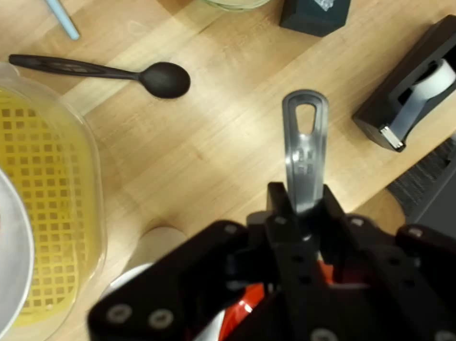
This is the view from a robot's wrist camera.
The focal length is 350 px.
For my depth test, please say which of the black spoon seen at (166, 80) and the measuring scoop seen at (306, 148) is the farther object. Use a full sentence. Looking at the black spoon seen at (166, 80) and the measuring scoop seen at (306, 148), the one further back is the black spoon.
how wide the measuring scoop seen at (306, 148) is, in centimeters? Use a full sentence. The real width of the measuring scoop seen at (306, 148) is roughly 1.7 centimeters.
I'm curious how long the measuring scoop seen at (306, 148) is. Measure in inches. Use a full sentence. Tip to tip, the measuring scoop seen at (306, 148) measures about 2.1 inches.
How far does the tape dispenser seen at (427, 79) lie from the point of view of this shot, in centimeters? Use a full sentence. From the lens, the tape dispenser seen at (427, 79) is about 34.3 centimeters away.
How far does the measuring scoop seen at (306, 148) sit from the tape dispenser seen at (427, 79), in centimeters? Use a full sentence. The measuring scoop seen at (306, 148) lies at a distance from the tape dispenser seen at (427, 79) of about 26.3 centimeters.
